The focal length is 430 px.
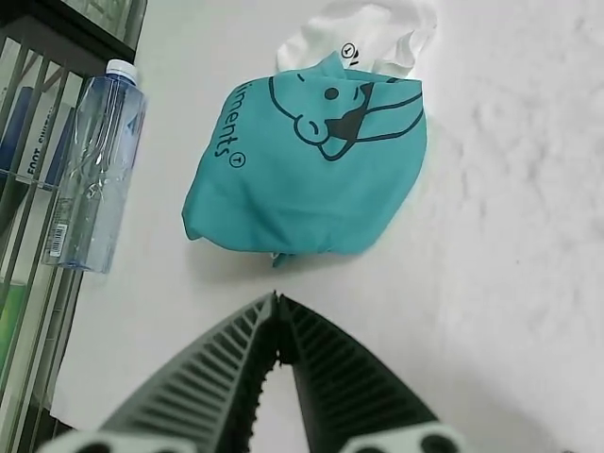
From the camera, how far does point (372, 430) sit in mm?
80

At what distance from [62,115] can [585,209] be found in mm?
572

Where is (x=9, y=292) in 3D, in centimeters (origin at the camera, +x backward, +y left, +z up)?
(-50.0, 34.3, -7.6)

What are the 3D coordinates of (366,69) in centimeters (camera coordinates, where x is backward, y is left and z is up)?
(-33.1, -4.9, 12.2)

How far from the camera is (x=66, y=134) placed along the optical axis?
55.4cm

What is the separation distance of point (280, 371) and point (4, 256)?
1.297 ft

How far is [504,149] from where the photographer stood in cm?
27.0

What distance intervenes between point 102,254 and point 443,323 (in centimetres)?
35.6

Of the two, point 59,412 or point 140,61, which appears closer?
point 59,412

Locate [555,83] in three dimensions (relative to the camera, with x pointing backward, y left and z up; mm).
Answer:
(-264, -156, 88)

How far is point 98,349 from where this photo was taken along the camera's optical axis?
437mm

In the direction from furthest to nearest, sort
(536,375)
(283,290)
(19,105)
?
1. (19,105)
2. (283,290)
3. (536,375)

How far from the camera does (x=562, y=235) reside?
0.241 m

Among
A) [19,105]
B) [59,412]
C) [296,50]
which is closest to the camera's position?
[296,50]

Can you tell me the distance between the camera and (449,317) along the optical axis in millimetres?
263

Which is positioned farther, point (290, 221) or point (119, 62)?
point (119, 62)

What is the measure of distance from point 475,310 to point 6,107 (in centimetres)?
55.2

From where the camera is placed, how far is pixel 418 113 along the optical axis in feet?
0.944

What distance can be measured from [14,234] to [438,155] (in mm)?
514

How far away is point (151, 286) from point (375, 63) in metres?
0.288

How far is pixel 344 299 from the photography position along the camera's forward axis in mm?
304

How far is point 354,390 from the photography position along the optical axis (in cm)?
9.0

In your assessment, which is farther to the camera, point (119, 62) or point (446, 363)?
point (119, 62)
